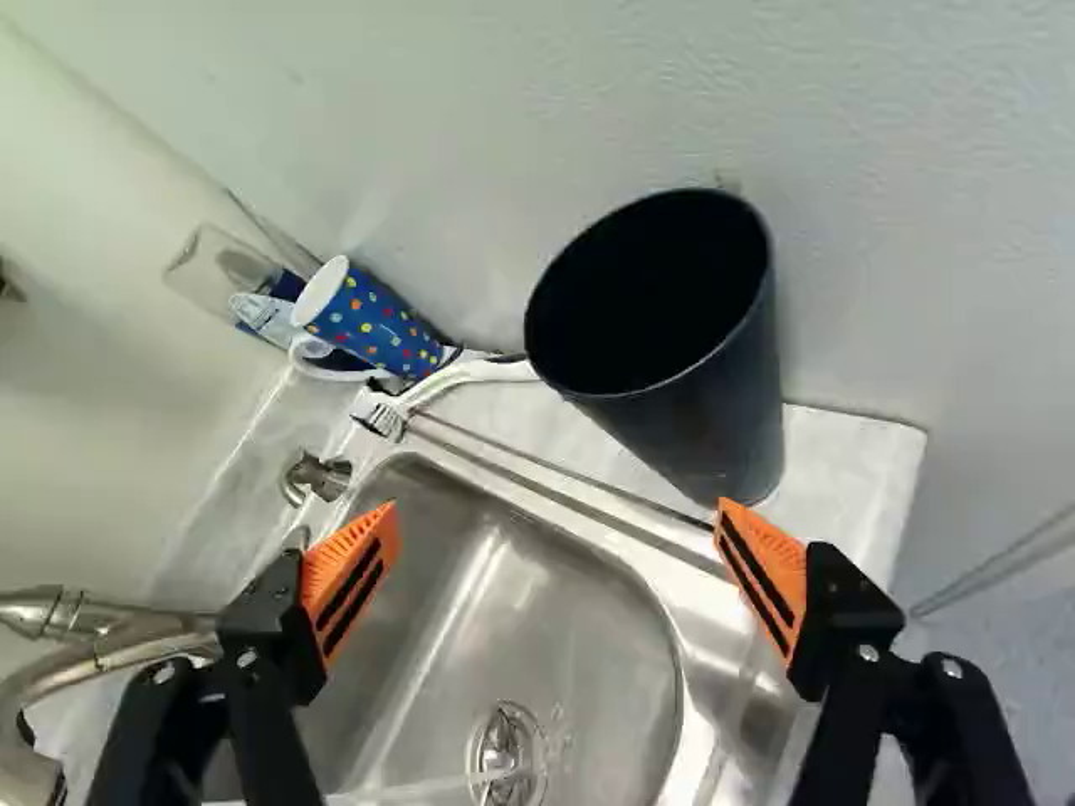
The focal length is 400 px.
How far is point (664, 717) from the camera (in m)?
0.382
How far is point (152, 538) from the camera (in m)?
0.453
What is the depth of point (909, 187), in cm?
11.5
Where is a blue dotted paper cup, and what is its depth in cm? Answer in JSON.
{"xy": [341, 306], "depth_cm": 38.2}
